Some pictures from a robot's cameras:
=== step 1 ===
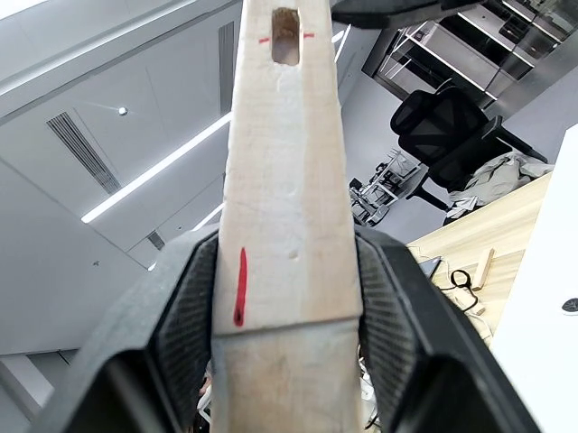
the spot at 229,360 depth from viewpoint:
2.7 inches
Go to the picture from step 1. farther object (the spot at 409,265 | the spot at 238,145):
the spot at 238,145
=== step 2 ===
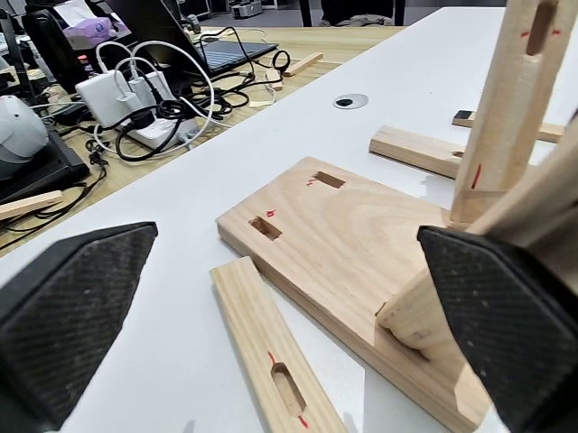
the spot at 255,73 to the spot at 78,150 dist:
17.6 inches
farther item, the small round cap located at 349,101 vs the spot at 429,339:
the small round cap located at 349,101
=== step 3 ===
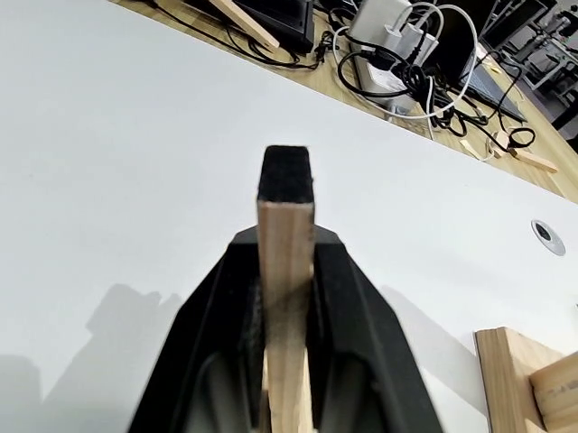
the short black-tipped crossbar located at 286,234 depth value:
2.3 inches
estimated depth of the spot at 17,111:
7.9 inches
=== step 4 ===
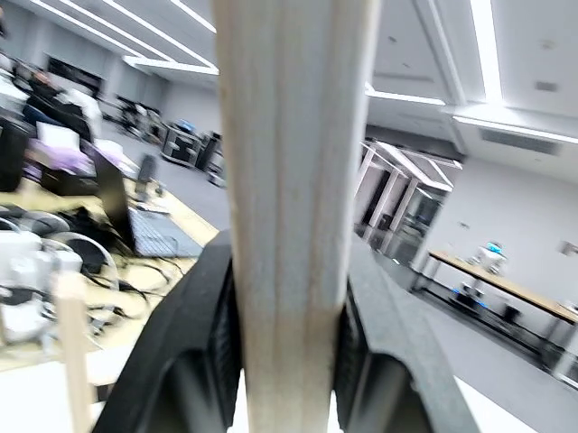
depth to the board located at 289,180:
2.0 inches
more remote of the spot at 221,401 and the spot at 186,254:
the spot at 186,254
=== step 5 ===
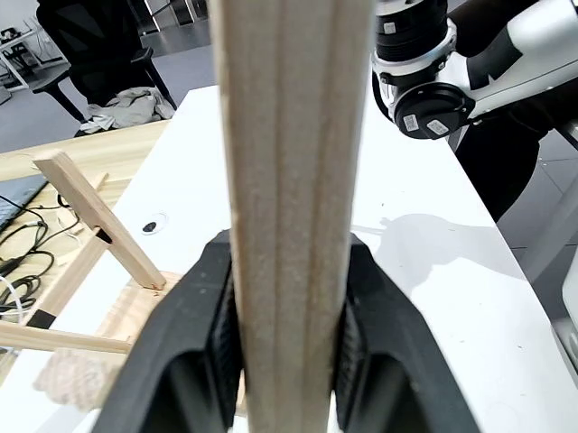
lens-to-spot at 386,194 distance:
18.6 inches
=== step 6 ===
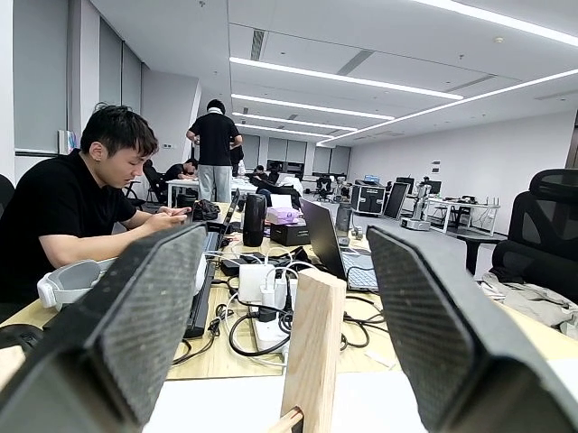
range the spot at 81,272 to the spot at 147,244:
27.0 inches
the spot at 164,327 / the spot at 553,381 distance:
3.1 inches
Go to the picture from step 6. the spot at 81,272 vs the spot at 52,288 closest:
the spot at 52,288
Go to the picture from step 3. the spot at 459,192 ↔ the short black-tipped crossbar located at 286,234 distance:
15.0 inches
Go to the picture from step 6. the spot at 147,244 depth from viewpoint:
2.8 inches
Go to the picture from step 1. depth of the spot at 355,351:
2.8 inches
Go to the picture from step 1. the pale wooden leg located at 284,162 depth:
3.3 inches
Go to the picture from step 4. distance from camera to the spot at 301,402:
2.9 inches
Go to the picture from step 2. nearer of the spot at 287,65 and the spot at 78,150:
the spot at 78,150
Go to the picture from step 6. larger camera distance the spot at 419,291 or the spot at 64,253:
the spot at 64,253
